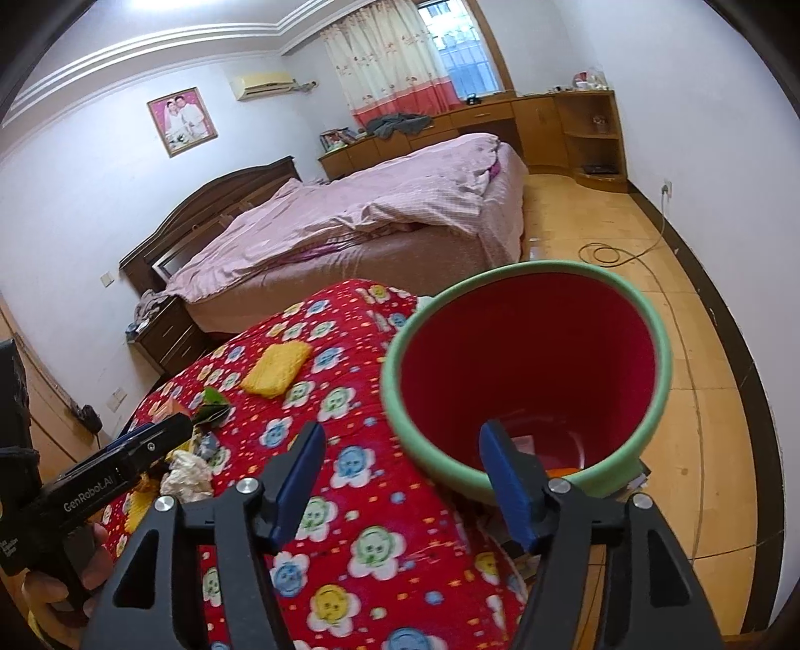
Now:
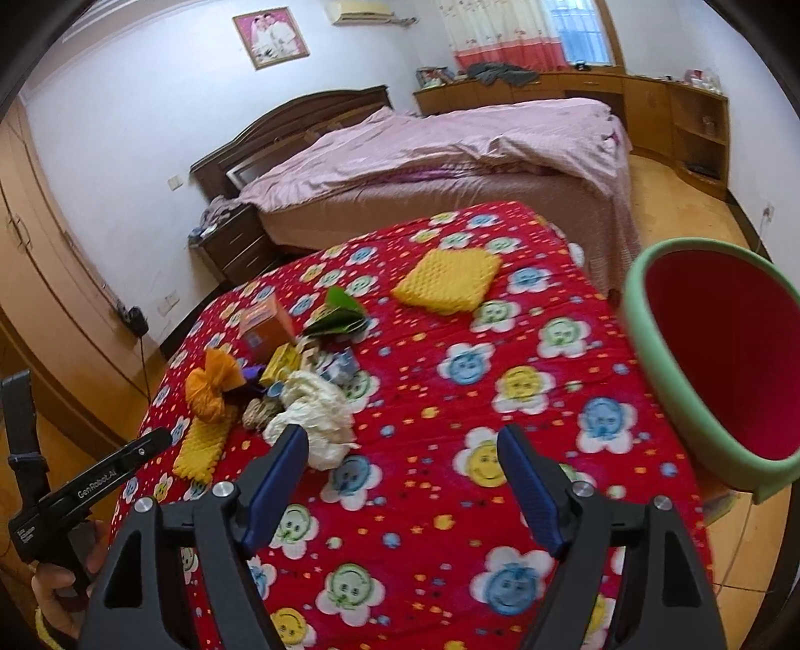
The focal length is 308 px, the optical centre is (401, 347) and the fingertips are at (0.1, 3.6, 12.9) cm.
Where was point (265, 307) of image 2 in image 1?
[167, 408]
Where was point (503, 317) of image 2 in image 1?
[302, 394]
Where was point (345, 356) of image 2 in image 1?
[209, 438]
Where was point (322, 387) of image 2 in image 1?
[186, 459]
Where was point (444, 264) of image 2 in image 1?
[272, 357]
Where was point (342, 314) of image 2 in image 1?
[206, 408]
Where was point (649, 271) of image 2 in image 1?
[424, 326]
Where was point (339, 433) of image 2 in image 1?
[199, 486]
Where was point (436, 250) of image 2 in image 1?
[274, 345]
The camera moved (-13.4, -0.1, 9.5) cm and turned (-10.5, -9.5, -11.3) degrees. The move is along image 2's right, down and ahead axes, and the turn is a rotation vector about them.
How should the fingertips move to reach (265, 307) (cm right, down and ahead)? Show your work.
Same point in image 1: (167, 408)
Lens distortion: too large to triangulate
Depth by eye ≈ 29.0 cm
Right of the camera ≈ -13.9 cm
Down from the camera ≈ -4.1 cm
Offset = (right, down, depth) - fingertips = (-13.9, -4.1, 29.0) - (0.1, 3.6, 12.9) = (-14.0, -7.7, 16.1) cm
Between the fingers? no
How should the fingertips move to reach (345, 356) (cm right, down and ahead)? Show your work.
Same point in image 1: (209, 438)
Lens distortion: too large to triangulate
Depth by eye ≈ 24.0 cm
Right of the camera = (x - centre x) · depth / focal length = (345 - 401) · 24.0 / 308 = -4.4 cm
Down from the camera = (y - centre y) · depth / focal length = (356 - 347) · 24.0 / 308 = 0.7 cm
Offset = (right, down, depth) - fingertips = (-4.4, 0.7, 24.0) - (0.1, 3.6, 12.9) = (-4.5, -2.9, 11.1) cm
Between the fingers? no
